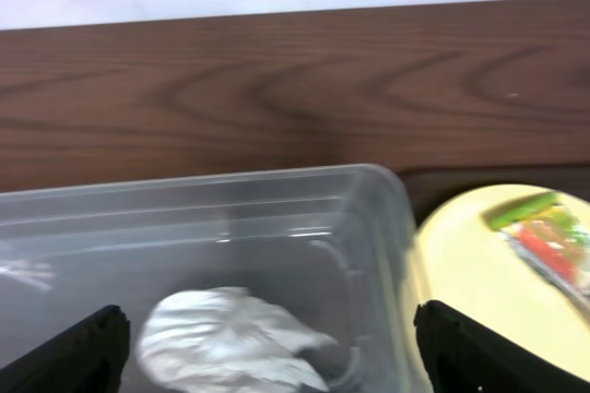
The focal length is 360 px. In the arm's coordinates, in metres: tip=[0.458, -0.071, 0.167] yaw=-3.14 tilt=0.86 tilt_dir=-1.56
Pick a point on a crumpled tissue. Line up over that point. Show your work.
Crumpled tissue: at (228, 338)
Spot straight below the gripper: (269, 336)
Gap right in the picture ≈ -0.025 m
Gap up in the picture ≈ -0.001 m
Picture right, in the arm's axes = (cos(yaw), sin(yaw)) = (cos(-3.14), sin(-3.14)) = (-1.000, -0.002)
Picture up, in the arm's axes = (-sin(yaw), cos(yaw)) = (0.002, -1.000)
Move = gap right * picture right + gap up * picture up = -0.025 * (-1.000, -0.002) + (-0.001) * (0.002, -1.000) = (0.025, 0.001) m
Goal = tip + move = (0.458, -0.071) + (0.025, 0.001) = (0.483, -0.070) m
Distance to move = sqrt(0.025^2 + 0.001^2) = 0.025 m
Lined up to begin with (within 0.02 m)? 0.025 >= 0.02, so no
